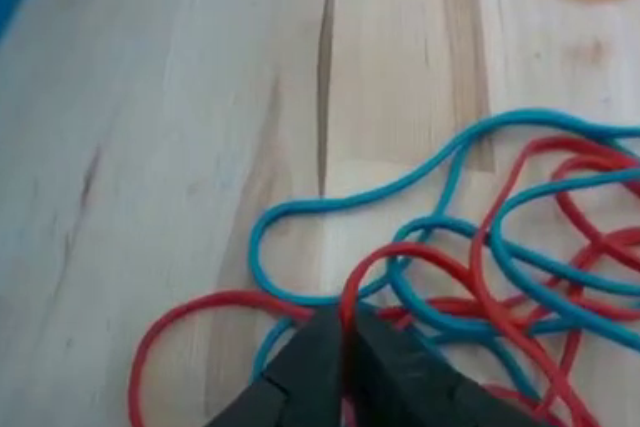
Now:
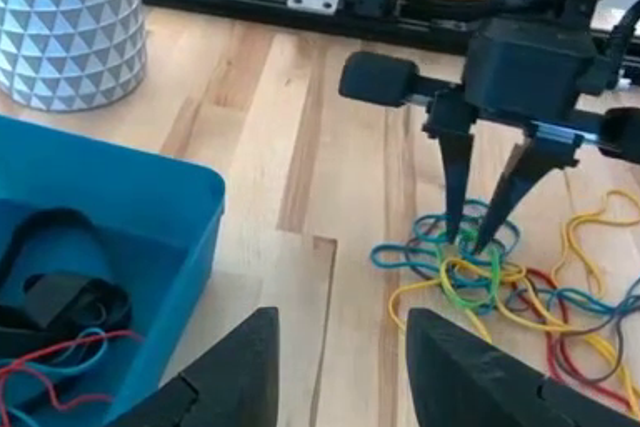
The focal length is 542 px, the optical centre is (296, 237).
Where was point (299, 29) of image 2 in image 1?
out of view
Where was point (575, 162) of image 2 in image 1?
out of view
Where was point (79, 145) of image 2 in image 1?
out of view
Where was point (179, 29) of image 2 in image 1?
out of view
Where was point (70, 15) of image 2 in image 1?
out of view
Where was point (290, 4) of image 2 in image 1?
out of view
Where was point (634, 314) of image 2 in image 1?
out of view
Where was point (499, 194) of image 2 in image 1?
out of view
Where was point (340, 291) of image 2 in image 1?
out of view
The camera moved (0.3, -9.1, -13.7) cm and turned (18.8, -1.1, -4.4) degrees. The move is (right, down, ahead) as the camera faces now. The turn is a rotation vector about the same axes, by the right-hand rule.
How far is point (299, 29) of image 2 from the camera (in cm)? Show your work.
Match in image 1: out of view, so can't triangulate
Estimated depth ≈ 55.9 cm
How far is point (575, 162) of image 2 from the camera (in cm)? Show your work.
Match in image 1: out of view, so can't triangulate
Estimated depth ≈ 28.1 cm
